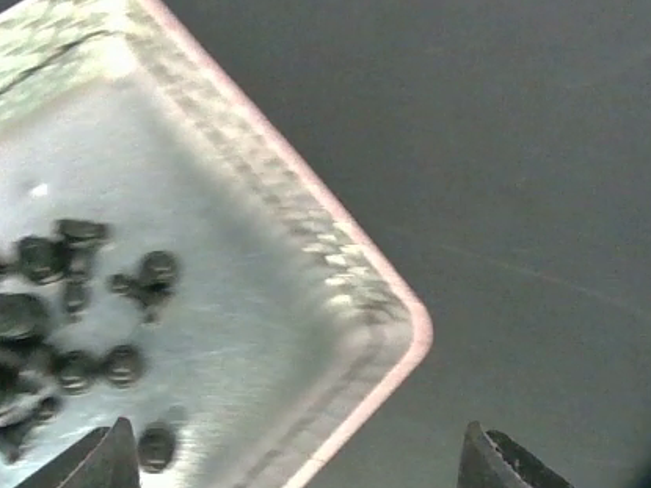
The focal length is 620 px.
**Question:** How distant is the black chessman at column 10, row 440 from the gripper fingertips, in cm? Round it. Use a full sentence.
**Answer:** The gap between the jaw tips and the black chessman at column 10, row 440 is about 14 centimetres.

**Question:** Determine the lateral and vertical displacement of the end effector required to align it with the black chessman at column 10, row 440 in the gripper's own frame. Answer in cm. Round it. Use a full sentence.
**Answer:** To center the black chessman at column 10, row 440 on the tool axis, the gripper moves 10 centimetres left and 7 centimetres down.

